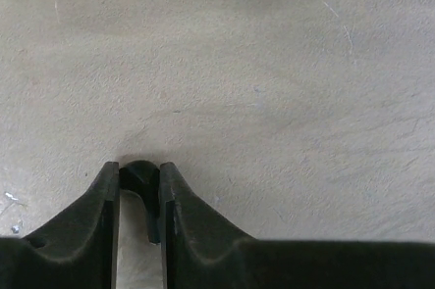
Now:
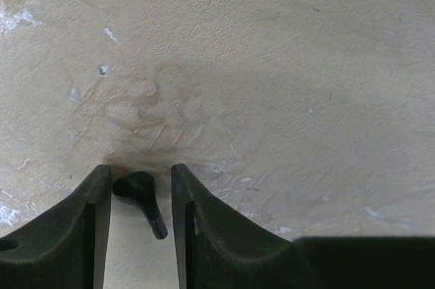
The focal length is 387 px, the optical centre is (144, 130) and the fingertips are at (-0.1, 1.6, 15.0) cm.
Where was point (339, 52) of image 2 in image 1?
[216, 138]
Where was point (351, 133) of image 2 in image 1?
[268, 205]
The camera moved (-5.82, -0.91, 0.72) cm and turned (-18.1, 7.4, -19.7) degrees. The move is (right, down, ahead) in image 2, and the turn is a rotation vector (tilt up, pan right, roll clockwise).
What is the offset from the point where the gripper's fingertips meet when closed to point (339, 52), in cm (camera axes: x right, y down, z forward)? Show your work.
Match in image 1: (216, 138)
Lens distortion: small
Without the rotation = (216, 138) rotated by (18.1, -7.4, 19.7) degrees = (182, 32)
Shift in x = 182 − 339 = -157 px
Pixels from centre = 182 − 144 = 38 px
Depth = (focal length × move right − pixels from centre × move ahead) ÷ shift = (387 × (-5.82) − 38 × 0.72) ÷ (-157) = (-2252.34 − 27.36) ÷ (-157) = -2279.7 ÷ (-157) = 14.5 cm
Right of the camera = (x − centre x) × depth ÷ focal length = (339 − 144) × 14.5 ÷ 387 = 7.3 cm
Down from the camera = (y − centre y) × depth ÷ focal length = (52 − 130) × 14.5 ÷ 387 = -2.9 cm
Offset = (right, down, depth) − fingertips = (7.3, -2.9, 14.5) − (-0.1, 1.6, 15.0) = (7.4, -4.5, -0.5) cm
If I closed now, would that point be between the fingertips? no
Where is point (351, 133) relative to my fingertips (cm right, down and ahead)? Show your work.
Match in image 1: (268, 205)
Lens distortion: small
Without the rotation = (268, 205) rotated by (18.1, -7.4, 19.7) degrees = (203, 111)
Shift in x = 203 − 351 = -148 px
Pixels from centre = 203 − 144 = 59 px
Depth = (focal length × move right − pixels from centre × move ahead) ÷ shift = (387 × (-5.82) − 59 × 0.72) ÷ (-148) = (-2252.34 − 42.48) ÷ (-148) = -2294.82 ÷ (-148) = 15.5 cm
Right of the camera = (x − centre x) × depth ÷ focal length = (351 − 144) × 15.5 ÷ 387 = 8.3 cm
Down from the camera = (y − centre y) × depth ÷ focal length = (133 − 130) × 15.5 ÷ 387 = 0.1 cm
Offset = (right, down, depth) − fingertips = (8.3, 0.1, 15.5) − (-0.1, 1.6, 15.0) = (8.4, -1.5, 0.5) cm
If I closed now, would that point be between the fingertips? no
